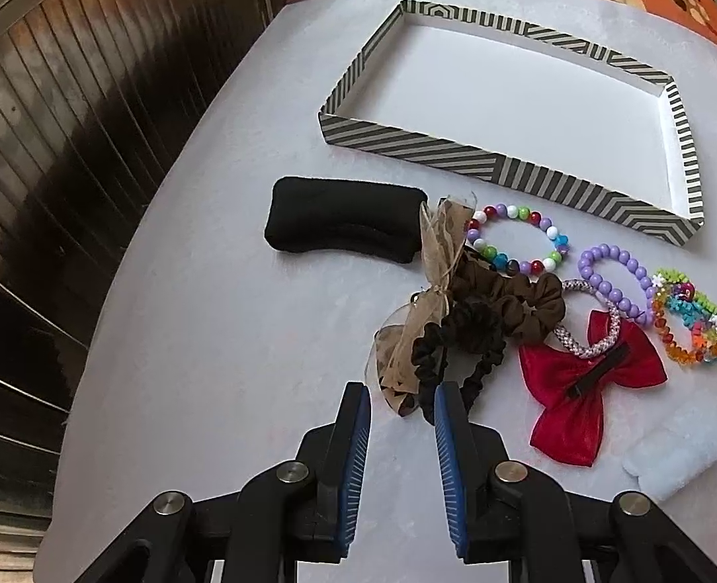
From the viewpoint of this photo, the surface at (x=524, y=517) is 2.4 in away.
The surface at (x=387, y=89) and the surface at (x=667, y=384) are 14.0 in apart.
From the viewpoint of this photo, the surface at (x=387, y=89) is 14.3 in away.
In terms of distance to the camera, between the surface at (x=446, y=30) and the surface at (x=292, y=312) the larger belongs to the surface at (x=446, y=30).
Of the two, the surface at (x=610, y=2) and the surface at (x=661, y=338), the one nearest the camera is the surface at (x=661, y=338).
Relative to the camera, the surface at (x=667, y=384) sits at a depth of 8.5 in.
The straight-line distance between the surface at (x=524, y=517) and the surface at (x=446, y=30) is 19.1 in.
